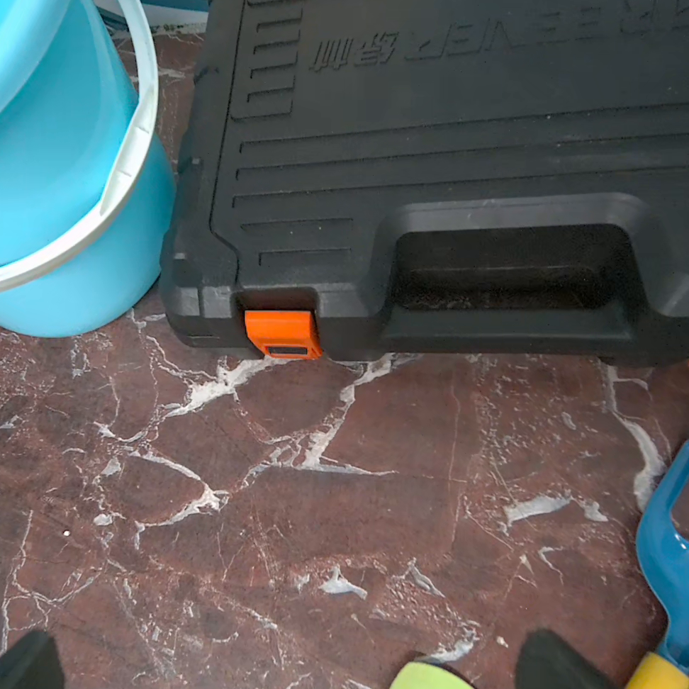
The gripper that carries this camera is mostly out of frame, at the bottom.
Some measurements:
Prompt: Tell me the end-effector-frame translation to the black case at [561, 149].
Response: right by 132 millimeters, up by 79 millimeters, forward by 193 millimeters

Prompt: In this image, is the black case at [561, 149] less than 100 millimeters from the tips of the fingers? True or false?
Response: false

